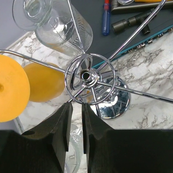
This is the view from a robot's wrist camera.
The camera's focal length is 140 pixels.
dist the spot at pixel (1, 144) to the spot at pixel (171, 109), in millimetres? Roughly is fine. Reply in plain English.
Estimated: 478 millimeters.
How far off is the spot at pixel (64, 21) from whoever took this picture, in millimetres? Roughly is fine. Reply in plain English.
Looks like 177 millimeters.
What is the depth separation between the spot at pixel (63, 129) and the spot at pixel (171, 109), the farther of the two, in millimetres? Roughly is fine. Reply in plain English.
It's 318 millimeters farther away.
How far is the spot at pixel (27, 101) from the spot at pixel (64, 21), in millimetres? Roughly is fine. Reply in plain English.
~107 millimeters
Please tell me the depth of the spot at pixel (1, 144) as seen from the camera. Answer in millimetres. Roughly is fine. Reply in plain English.
32 millimeters.
What's the distance between the spot at pixel (63, 129) and the spot at pixel (119, 59), in millimetres? Roughly is fine. Reply in plain English.
Around 407 millimeters.
Which of the spot at pixel (27, 101) or the spot at pixel (19, 119) is the shorter distance from the camera? Reply in plain English.
The closer one is the spot at pixel (27, 101).
In this picture, how far from the camera is the spot at pixel (119, 59), in millimetres? Roughly is fine. Reply in plain English.
471 millimeters from the camera.
